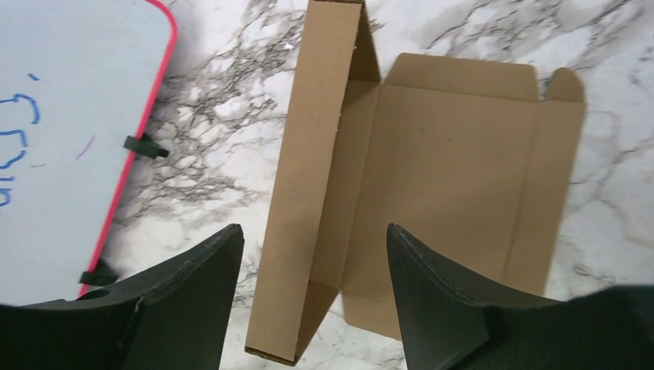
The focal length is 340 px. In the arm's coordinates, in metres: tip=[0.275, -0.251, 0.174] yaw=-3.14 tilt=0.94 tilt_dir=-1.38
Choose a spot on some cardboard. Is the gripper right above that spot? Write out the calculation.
Cardboard: pixel (432, 150)
Going straight down, the gripper lands at: (364, 217)
Offset right in the image ≈ 0.059 m
Offset up in the image ≈ 0.058 m
Image right, in the arm's axes = (cos(yaw), sin(yaw)) = (cos(-3.14), sin(-3.14)) = (-1.000, -0.002)
Image up, in the arm's axes = (-sin(yaw), cos(yaw)) = (0.002, -1.000)
Move = offset right · image right + offset up · image up = 0.059 · (-1.000, -0.002) + 0.058 · (0.002, -1.000) = (-0.059, -0.058) m
Target = tip + move = (0.275, -0.251) + (-0.059, -0.058) = (0.216, -0.309) m
Distance to move = √((-0.059)² + (-0.058)²) = 0.083 m
Lined up (within 0.02 m)? 0.083 ≥ 0.02, so no
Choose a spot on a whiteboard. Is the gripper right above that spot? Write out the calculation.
Whiteboard: pixel (87, 48)
Going straight down, the gripper lands at: (364, 217)
Offset right in the image ≈ -0.236 m
Offset up in the image ≈ 0.150 m
Image right, in the arm's axes = (cos(yaw), sin(yaw)) = (cos(-3.14), sin(-3.14)) = (-1.000, -0.002)
Image up, in the arm's axes = (-sin(yaw), cos(yaw)) = (0.002, -1.000)
Move = offset right · image right + offset up · image up = -0.236 · (-1.000, -0.002) + 0.150 · (0.002, -1.000) = (0.236, -0.150) m
Target = tip + move = (0.275, -0.251) + (0.236, -0.150) = (0.511, -0.401) m
Distance to move = √(0.236² + (-0.150)²) = 0.280 m
Lined up (within 0.02 m)? 0.280 ≥ 0.02, so no
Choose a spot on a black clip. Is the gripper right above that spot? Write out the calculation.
Black clip: pixel (143, 146)
Going straight down, the gripper lands at: (364, 217)
Offset right in the image ≈ -0.216 m
Offset up in the image ≈ 0.068 m
Image right, in the arm's axes = (cos(yaw), sin(yaw)) = (cos(-3.14), sin(-3.14)) = (-1.000, -0.002)
Image up, in the arm's axes = (-sin(yaw), cos(yaw)) = (0.002, -1.000)
Move = offset right · image right + offset up · image up = -0.216 · (-1.000, -0.002) + 0.068 · (0.002, -1.000) = (0.216, -0.068) m
Target = tip + move = (0.275, -0.251) + (0.216, -0.068) = (0.491, -0.319) m
Distance to move = √(0.216² + (-0.068)²) = 0.226 m
Lined up (within 0.02 m)? 0.226 ≥ 0.02, so no
